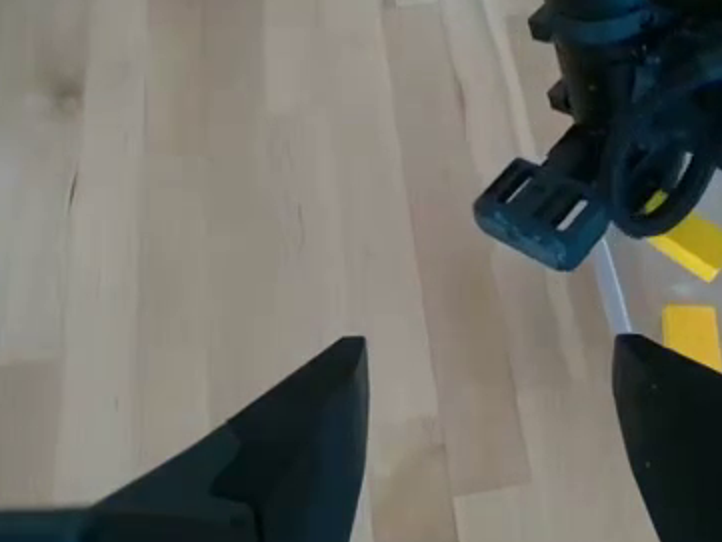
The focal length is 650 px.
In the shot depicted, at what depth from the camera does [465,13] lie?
498mm

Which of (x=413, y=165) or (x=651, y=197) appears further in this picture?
(x=413, y=165)

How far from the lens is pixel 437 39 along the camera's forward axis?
1.619 feet

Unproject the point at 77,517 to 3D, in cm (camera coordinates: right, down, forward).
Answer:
(-1.5, 1.3, 3.7)

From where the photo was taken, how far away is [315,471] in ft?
0.237

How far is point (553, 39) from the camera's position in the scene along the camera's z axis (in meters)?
0.254

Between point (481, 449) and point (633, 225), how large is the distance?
6.77 inches

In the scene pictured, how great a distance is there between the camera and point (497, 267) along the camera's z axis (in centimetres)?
41.9

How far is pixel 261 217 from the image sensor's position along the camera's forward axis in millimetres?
460

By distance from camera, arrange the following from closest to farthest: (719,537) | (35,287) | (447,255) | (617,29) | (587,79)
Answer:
(719,537)
(617,29)
(587,79)
(447,255)
(35,287)

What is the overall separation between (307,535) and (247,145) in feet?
1.433

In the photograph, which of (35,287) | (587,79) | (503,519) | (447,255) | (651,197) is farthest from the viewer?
(35,287)

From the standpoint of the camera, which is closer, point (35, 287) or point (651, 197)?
point (651, 197)

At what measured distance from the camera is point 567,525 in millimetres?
357

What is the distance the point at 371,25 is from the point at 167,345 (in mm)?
283

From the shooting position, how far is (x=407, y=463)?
38.4cm

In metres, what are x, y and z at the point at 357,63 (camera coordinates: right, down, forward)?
(-0.002, -0.158, 0.497)

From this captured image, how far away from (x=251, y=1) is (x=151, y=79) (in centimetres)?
10.2

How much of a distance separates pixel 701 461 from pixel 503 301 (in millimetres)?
338

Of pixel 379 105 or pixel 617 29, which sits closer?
pixel 617 29

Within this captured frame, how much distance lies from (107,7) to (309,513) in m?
0.578

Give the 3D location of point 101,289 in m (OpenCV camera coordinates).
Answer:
(-0.172, 0.012, 0.458)

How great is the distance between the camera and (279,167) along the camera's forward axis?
47.3cm
